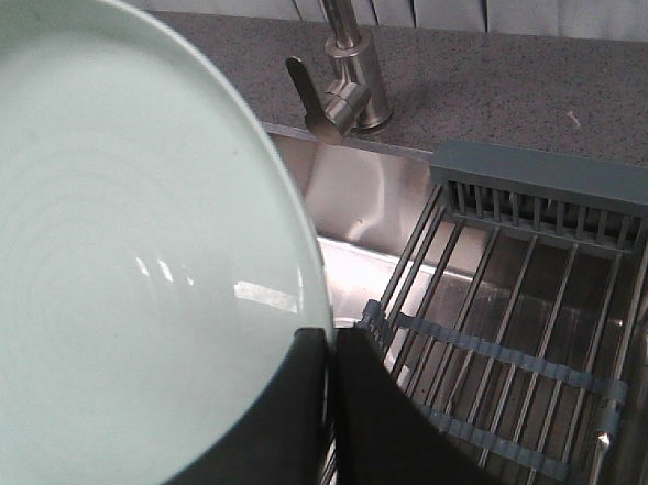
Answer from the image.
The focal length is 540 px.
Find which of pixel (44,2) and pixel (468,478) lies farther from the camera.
Comparing pixel (468,478) and pixel (44,2), the more distant object is pixel (44,2).

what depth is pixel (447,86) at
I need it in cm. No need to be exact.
Pixel (447,86) appears at a camera distance of 55 cm.

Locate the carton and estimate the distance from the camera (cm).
I can't find the carton in this picture.

